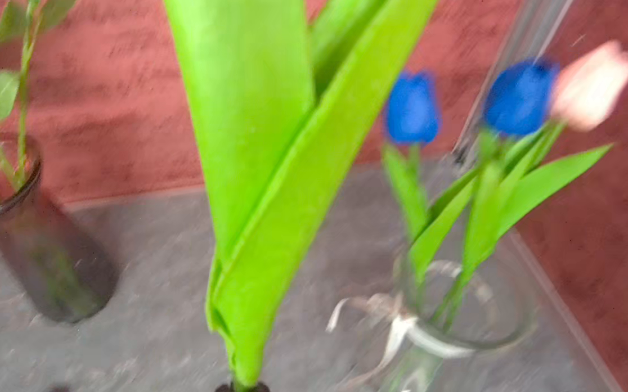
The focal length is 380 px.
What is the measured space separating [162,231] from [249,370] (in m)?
0.479

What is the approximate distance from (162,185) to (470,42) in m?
0.471

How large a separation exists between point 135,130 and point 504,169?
1.409 feet

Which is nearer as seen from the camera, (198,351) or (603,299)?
(198,351)

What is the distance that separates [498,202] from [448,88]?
34.3 centimetres

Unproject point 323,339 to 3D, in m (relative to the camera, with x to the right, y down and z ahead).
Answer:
(0.008, 0.155, 0.452)

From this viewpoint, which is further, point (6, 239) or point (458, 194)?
point (6, 239)

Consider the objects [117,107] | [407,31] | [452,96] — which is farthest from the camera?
[452,96]

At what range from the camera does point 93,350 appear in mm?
410

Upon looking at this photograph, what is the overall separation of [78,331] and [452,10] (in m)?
0.582

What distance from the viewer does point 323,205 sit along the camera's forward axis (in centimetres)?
7.6

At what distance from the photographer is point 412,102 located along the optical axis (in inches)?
9.75

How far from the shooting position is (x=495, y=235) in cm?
30.8

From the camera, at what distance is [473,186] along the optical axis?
275 mm

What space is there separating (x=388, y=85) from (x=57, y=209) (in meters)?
0.397

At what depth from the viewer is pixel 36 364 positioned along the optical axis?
390mm

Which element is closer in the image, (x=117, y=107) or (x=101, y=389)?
(x=101, y=389)

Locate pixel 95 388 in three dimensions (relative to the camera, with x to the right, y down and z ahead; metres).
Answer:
(-0.243, 0.202, 0.386)

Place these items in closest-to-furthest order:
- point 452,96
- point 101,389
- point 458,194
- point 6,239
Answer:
point 458,194, point 6,239, point 101,389, point 452,96

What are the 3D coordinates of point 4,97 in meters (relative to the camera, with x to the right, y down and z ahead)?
(-0.260, -0.078, 0.274)

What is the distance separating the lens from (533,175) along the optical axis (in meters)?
0.290

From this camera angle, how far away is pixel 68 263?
36.7cm

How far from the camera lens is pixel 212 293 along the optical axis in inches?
2.99
